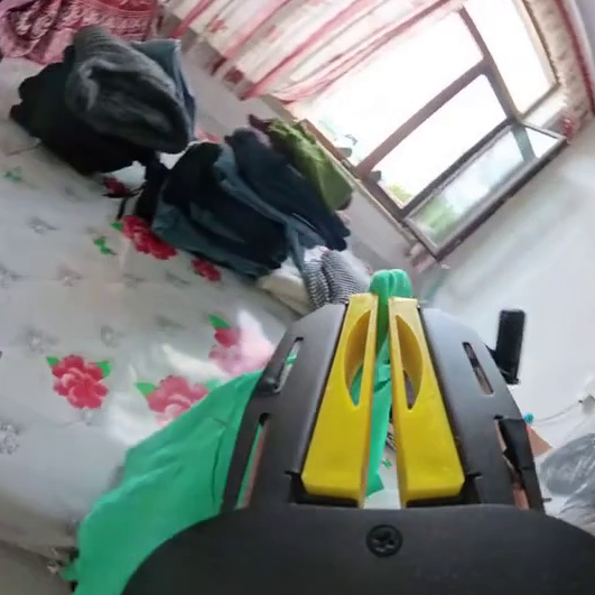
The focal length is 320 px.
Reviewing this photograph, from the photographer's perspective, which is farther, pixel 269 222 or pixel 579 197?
pixel 579 197

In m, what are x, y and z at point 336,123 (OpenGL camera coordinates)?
(0.250, 1.399, -2.336)

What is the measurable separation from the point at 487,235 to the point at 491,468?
3050mm

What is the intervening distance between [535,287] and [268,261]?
2252 millimetres

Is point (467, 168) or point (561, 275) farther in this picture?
point (467, 168)

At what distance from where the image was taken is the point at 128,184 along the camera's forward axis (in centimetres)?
88.0

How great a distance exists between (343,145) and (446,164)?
107.6cm

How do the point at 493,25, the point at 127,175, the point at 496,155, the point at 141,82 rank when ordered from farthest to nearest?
the point at 496,155
the point at 493,25
the point at 127,175
the point at 141,82

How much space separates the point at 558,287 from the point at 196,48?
319.1cm

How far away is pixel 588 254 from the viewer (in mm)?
1762

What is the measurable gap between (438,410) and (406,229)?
115.95 inches

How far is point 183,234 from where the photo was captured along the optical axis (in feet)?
2.77

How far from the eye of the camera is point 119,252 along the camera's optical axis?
0.68 metres

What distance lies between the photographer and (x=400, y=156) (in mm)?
2585

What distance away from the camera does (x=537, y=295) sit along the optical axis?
6.608 feet

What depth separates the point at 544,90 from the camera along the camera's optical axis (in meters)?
2.10

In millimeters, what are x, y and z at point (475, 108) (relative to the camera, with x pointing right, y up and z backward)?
(1546, 1813, -2305)

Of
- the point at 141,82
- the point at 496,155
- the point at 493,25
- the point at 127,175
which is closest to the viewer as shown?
the point at 141,82

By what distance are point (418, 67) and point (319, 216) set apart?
2.21m

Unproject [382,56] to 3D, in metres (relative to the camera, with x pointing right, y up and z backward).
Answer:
(0.487, 1.723, -1.817)

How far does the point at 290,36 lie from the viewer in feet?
5.53

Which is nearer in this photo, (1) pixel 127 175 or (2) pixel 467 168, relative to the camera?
(1) pixel 127 175

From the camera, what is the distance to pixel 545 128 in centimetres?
211.7
